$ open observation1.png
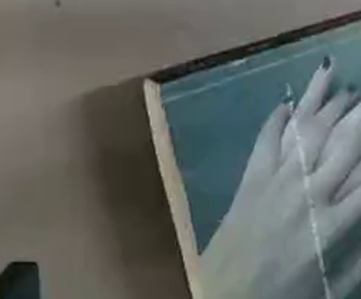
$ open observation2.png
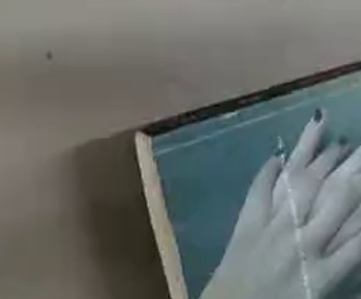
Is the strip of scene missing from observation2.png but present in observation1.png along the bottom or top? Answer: bottom
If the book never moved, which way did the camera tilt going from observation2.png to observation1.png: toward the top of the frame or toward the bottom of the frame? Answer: toward the bottom of the frame
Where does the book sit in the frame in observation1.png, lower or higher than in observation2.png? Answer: higher
